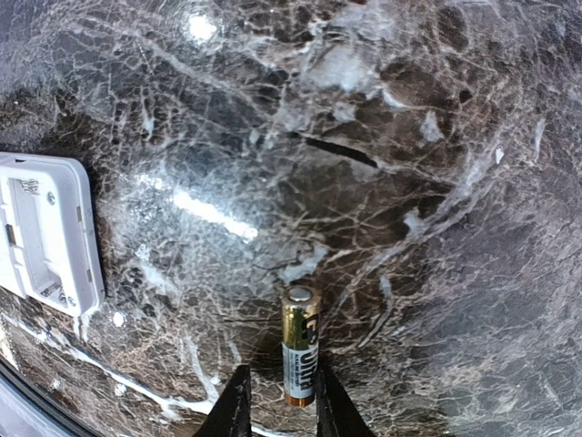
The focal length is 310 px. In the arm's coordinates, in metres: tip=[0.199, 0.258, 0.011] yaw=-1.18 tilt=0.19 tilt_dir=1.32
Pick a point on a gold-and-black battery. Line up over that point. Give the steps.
Gold-and-black battery: pixel (302, 300)
Spot straight below the gripper: (283, 377)
Error right in the picture ~ 0.006 m
Error up in the picture ~ 0.033 m
Picture right, in the arm's axes = (cos(yaw), sin(yaw)) = (cos(-1.18), sin(-1.18)) = (0.381, -0.925)
Picture up, in the arm's axes = (-sin(yaw), cos(yaw)) = (0.925, 0.381)
Move = error right * picture right + error up * picture up = 0.006 * (0.381, -0.925) + 0.033 * (0.925, 0.381) = (0.033, 0.007) m
Target = tip + move = (0.199, 0.258) + (0.033, 0.007) = (0.232, 0.265) m
Distance to move = sqrt(0.033**2 + 0.007**2) = 0.034 m
Lined up before the move (within 0.02 m)? 0.034 >= 0.02, so no
